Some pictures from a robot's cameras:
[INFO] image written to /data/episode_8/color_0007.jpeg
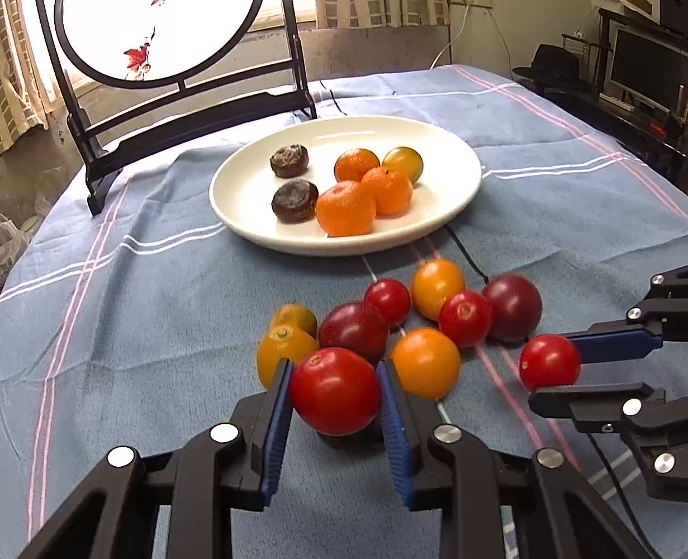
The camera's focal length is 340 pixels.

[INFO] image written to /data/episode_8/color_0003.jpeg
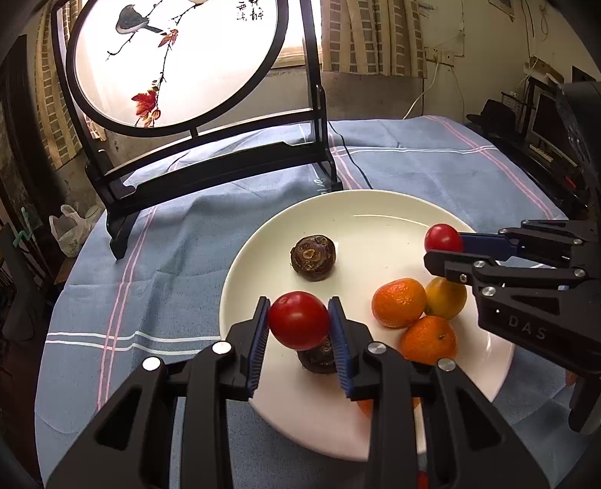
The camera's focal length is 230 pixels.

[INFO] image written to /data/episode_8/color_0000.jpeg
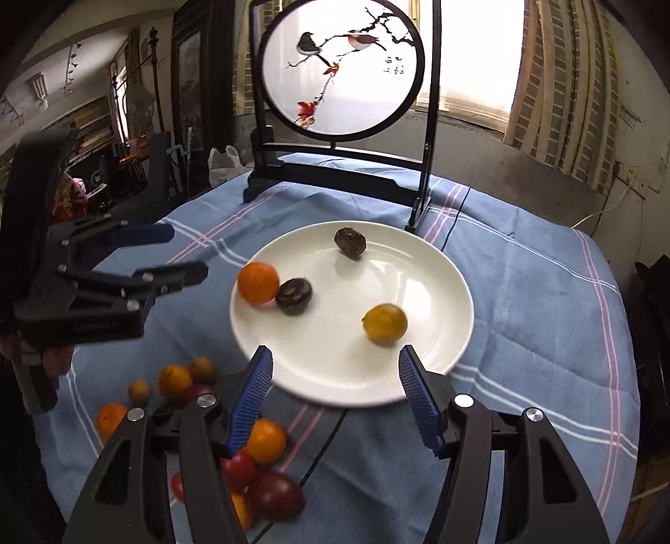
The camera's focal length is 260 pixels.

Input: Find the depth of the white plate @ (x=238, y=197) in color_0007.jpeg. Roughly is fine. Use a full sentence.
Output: The white plate @ (x=238, y=197) in color_0007.jpeg appears at a camera distance of 12 inches.
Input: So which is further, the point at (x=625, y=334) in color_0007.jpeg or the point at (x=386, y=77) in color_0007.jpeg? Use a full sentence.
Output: From the camera's viewpoint, the farther of the point at (x=625, y=334) in color_0007.jpeg and the point at (x=386, y=77) in color_0007.jpeg is the point at (x=386, y=77) in color_0007.jpeg.
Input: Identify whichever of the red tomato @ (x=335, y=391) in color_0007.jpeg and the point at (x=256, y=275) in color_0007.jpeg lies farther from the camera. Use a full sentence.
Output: For the red tomato @ (x=335, y=391) in color_0007.jpeg versus the point at (x=256, y=275) in color_0007.jpeg, the deeper object is the point at (x=256, y=275) in color_0007.jpeg.
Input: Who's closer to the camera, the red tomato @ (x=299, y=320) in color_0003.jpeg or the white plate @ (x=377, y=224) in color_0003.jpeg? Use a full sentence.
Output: Looking at the red tomato @ (x=299, y=320) in color_0003.jpeg and the white plate @ (x=377, y=224) in color_0003.jpeg, what sits nearer the lens is the red tomato.
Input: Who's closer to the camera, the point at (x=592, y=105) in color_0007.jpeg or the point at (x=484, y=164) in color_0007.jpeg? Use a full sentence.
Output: Measured from the camera, the closer of the point at (x=592, y=105) in color_0007.jpeg and the point at (x=484, y=164) in color_0007.jpeg is the point at (x=484, y=164) in color_0007.jpeg.
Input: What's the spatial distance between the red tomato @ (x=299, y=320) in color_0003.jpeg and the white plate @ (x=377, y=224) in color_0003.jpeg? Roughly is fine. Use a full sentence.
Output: distance from the red tomato @ (x=299, y=320) in color_0003.jpeg to the white plate @ (x=377, y=224) in color_0003.jpeg is roughly 7 inches
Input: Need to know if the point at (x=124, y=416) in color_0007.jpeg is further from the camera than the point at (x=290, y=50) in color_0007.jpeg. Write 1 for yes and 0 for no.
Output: 0
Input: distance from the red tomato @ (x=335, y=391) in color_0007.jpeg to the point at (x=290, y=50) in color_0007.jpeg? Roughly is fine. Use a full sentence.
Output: Going straight from the red tomato @ (x=335, y=391) in color_0007.jpeg to the point at (x=290, y=50) in color_0007.jpeg covers 19 inches.
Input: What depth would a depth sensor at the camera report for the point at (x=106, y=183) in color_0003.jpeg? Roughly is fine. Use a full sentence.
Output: Seen from the camera, the point at (x=106, y=183) in color_0003.jpeg lies at a depth of 10 inches.
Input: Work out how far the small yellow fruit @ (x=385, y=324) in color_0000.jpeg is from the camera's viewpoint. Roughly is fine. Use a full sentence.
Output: The camera is separated from the small yellow fruit @ (x=385, y=324) in color_0000.jpeg by 9 inches.
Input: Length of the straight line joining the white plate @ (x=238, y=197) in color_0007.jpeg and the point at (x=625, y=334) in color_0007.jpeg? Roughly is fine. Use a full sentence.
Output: The distance of the white plate @ (x=238, y=197) in color_0007.jpeg from the point at (x=625, y=334) in color_0007.jpeg is about 13 inches.
